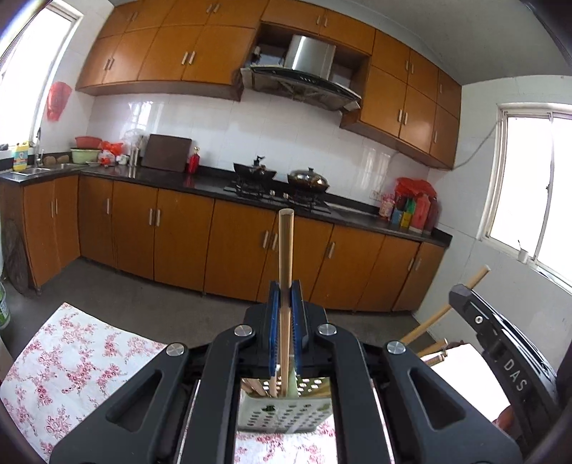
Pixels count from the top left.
What's nearer the camera in this picture, the upright wooden chopstick located at (285, 250) or the pale green perforated utensil holder located at (286, 414)?
The upright wooden chopstick.

Straight-line distance, the pale green perforated utensil holder located at (286, 414) to the upright wooden chopstick located at (285, 250)?
0.24 m.

The spot at (237, 375) and the spot at (214, 290): which is further from the camera?
The spot at (214, 290).

Checking: how far is the spot at (214, 290) from the spot at (393, 116)?
1.86 m.

Depth to the spot at (393, 116), please.
1.40 m.

Say the depth of the spot at (241, 84).
1.36 m.

